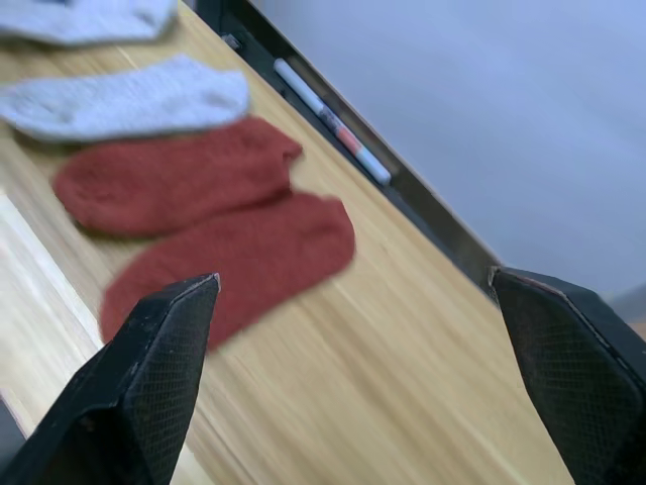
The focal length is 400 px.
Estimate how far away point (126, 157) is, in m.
0.300
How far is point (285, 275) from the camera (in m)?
0.289
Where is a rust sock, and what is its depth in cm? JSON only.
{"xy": [142, 187], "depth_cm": 29.3}
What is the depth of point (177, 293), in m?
0.084
